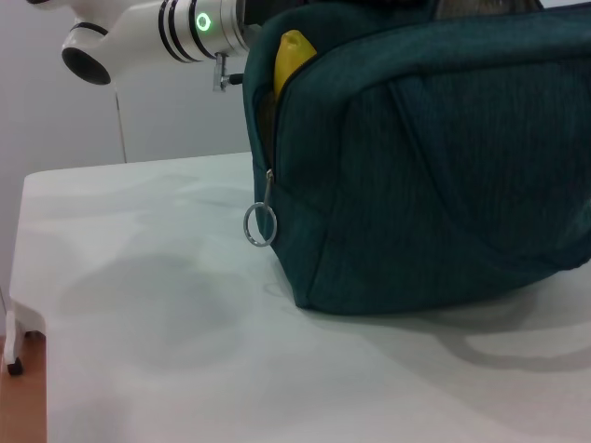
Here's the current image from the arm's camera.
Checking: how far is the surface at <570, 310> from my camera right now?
42.0cm
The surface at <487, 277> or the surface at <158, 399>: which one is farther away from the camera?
the surface at <487, 277>
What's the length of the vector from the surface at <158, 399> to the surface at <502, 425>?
18.3cm
